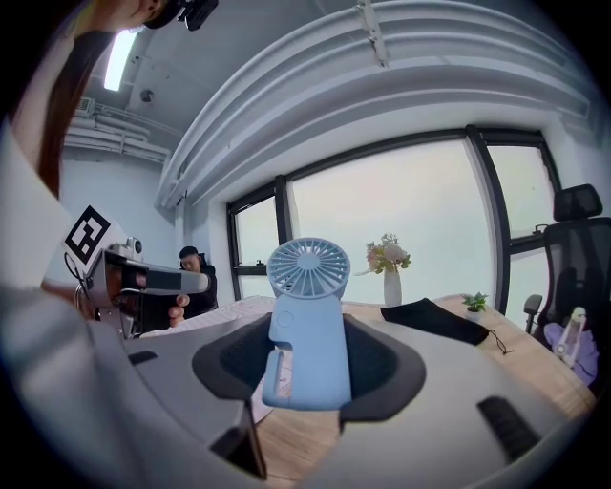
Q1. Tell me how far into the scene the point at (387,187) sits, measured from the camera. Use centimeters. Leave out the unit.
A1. 94.7

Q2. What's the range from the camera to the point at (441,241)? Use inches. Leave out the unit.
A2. 30.7

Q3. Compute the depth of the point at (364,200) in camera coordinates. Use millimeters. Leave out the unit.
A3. 1037

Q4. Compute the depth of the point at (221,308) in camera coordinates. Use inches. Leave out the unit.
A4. 31.0

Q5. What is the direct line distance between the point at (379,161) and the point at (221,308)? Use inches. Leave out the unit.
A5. 60.0

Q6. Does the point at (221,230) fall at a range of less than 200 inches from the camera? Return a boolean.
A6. true

